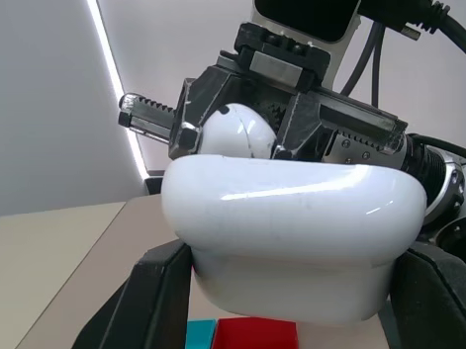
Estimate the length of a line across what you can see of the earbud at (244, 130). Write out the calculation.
Physical size ≈ 2.4 cm
Edges: (203, 127), (274, 133)
Apparent size = √((274 - 203)² + (133 - 127)²) = 71 px
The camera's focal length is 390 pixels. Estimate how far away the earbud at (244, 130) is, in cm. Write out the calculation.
Distance = focal length · physical size / apparent size = 390 · 2.4 / 71 = 13.2 cm
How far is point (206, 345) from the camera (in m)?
0.36
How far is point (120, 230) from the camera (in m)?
0.64
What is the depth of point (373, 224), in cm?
7.7
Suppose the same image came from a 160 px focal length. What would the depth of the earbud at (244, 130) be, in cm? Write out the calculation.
Distance = focal length · physical size / apparent size = 160 · 2.4 / 71 = 5.4 cm
